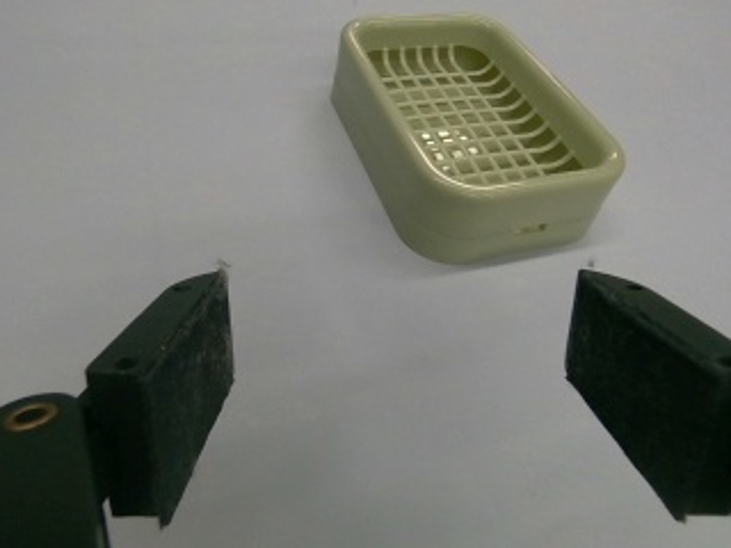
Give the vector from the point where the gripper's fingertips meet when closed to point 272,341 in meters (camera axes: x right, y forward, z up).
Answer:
(-0.035, 0.042, -0.014)

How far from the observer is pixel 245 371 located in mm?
149

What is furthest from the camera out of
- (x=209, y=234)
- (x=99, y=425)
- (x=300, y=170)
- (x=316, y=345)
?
(x=300, y=170)

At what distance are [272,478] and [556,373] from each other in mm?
95

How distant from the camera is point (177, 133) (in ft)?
0.690

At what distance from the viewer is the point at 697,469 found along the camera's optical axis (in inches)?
2.79

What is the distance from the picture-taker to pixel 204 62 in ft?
0.805

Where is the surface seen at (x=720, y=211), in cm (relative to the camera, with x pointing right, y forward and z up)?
(16.0, 22.7, 2.8)

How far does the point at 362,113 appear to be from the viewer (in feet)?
0.675

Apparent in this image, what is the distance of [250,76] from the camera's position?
24.3cm

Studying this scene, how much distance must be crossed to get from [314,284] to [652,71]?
26.1 centimetres

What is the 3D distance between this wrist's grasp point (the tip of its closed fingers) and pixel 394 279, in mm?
65

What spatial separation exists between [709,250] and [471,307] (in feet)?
0.375

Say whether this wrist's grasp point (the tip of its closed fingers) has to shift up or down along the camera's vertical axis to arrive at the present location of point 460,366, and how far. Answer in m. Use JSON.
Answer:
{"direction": "down", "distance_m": 0.022}

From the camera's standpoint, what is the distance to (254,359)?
0.497 ft

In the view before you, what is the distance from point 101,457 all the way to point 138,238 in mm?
121

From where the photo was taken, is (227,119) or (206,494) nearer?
(206,494)

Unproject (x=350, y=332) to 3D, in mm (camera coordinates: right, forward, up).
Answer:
(-5, 162, -19)

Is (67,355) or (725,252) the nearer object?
(67,355)

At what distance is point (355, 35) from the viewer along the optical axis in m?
0.218

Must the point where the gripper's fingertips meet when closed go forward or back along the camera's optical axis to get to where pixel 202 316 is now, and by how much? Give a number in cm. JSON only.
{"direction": "back", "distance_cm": 3.0}

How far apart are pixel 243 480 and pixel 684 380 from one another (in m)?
0.105

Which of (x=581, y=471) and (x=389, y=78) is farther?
(x=389, y=78)

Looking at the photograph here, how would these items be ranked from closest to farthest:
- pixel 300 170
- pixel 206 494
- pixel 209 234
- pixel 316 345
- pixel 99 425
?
pixel 99 425 < pixel 206 494 < pixel 316 345 < pixel 209 234 < pixel 300 170

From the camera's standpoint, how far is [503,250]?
188 millimetres

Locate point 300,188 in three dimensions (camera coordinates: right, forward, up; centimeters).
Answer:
(-2.7, 20.0, 3.5)

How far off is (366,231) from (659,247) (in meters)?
0.122
